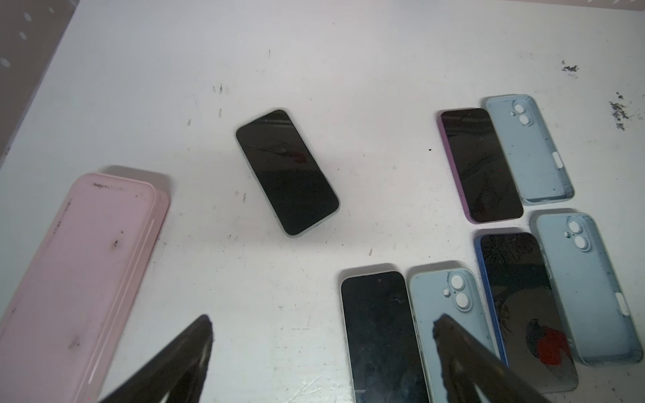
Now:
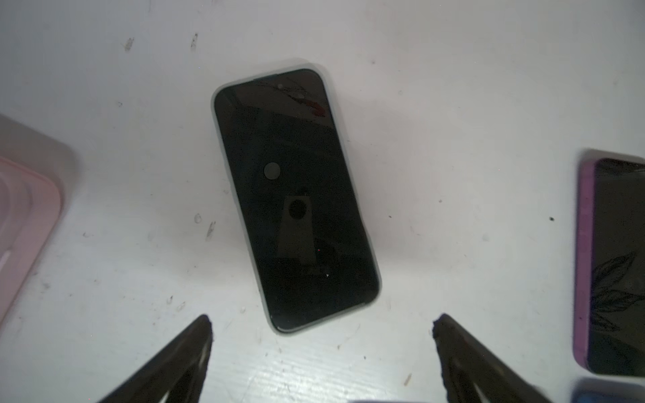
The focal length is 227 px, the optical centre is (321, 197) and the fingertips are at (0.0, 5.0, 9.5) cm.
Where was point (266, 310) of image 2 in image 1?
[281, 227]
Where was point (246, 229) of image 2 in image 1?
[264, 191]
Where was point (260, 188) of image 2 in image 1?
[265, 167]
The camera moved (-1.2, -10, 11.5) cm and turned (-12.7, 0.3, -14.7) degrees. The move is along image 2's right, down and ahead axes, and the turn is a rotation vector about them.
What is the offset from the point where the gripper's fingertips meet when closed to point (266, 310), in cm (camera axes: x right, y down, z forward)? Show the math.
Match in image 1: (281, 227)
Lens distortion: small
Without the rotation = (281, 227) rotated by (12.7, -0.3, 14.7) degrees = (280, 166)
Parallax in y = 166 - 310 = -144 px
Pixels from centre = 166 - 197 = -31 px
Depth = (focal length * move down - pixels from centre * move ahead) / parallax = (227 * (-10) - (-31) * 11.5) / (-144) = (-2270 - (-356.5)) / (-144) = -1913.5 / (-144) = 13.3 cm
Right of the camera ~ -3.2 cm
Down from the camera ~ 6.2 cm
Offset = (right, down, depth) - fingertips = (-3.2, 6.2, 13.3) - (0.0, 5.0, 9.5) = (-3.2, 1.2, 3.8) cm
Between the fingers? no
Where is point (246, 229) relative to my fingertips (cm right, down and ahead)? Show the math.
Match in image 1: (264, 191)
Lens distortion: small
Without the rotation = (264, 191) rotated by (12.7, -0.3, 14.7) degrees = (271, 125)
Parallax in y = 125 - 229 = -104 px
Pixels from centre = 125 - 197 = -72 px
Depth = (focal length * move down - pixels from centre * move ahead) / parallax = (227 * (-10) - (-72) * 11.5) / (-104) = (-2270 - (-828)) / (-104) = -1442 / (-104) = 13.9 cm
Right of the camera ~ -4.6 cm
Down from the camera ~ 1.8 cm
Offset = (right, down, depth) - fingertips = (-4.6, 1.8, 13.9) - (0.0, 5.0, 9.5) = (-4.6, -3.2, 4.4) cm
Between the fingers? no
